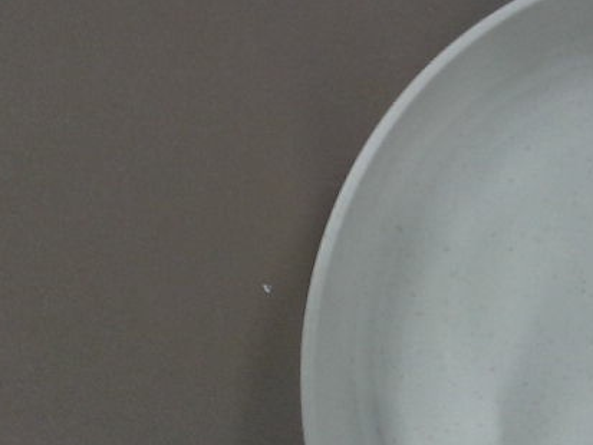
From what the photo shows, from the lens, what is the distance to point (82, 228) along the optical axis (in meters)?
0.177

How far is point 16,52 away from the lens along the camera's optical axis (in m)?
0.177

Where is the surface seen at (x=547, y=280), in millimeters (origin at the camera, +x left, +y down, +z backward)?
(-67, 16, -173)

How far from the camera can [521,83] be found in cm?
16.7

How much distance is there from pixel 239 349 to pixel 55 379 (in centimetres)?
4.6

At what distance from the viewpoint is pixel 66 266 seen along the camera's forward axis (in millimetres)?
176

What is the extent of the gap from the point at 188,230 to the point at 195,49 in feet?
0.157

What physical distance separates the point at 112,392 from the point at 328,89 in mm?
95

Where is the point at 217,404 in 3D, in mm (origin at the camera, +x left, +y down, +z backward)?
(20, 46, -176)

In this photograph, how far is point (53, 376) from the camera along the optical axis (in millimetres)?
176

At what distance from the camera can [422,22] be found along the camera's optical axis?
7.04 inches

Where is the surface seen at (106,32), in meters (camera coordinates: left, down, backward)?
(0.049, -0.050, -0.178)

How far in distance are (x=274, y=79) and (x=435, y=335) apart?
0.080 m

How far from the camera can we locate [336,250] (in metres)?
0.152

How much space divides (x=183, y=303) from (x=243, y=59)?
2.59 inches

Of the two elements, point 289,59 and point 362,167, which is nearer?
point 362,167

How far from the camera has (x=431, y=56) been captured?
0.587 ft

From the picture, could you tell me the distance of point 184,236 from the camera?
177 mm

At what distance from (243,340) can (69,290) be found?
0.046m
